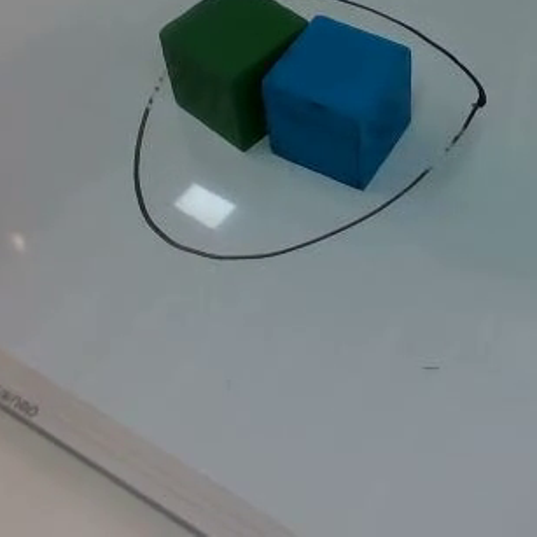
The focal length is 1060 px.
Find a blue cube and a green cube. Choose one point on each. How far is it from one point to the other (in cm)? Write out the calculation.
Blue cube: at (340, 97), depth ≈ 45.5 cm
Green cube: at (230, 60), depth ≈ 47.1 cm
Offset in the image plane ≈ 5.2 cm
Depth offset = 47.1 - 45.5 = 1.6 cm
Total distance = √(offset in the image plane² + depth offset²) = √(5.2² + 1.6²) = 5.4 cm
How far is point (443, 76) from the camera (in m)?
0.54
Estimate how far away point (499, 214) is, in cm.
47.9
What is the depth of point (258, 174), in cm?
49.2
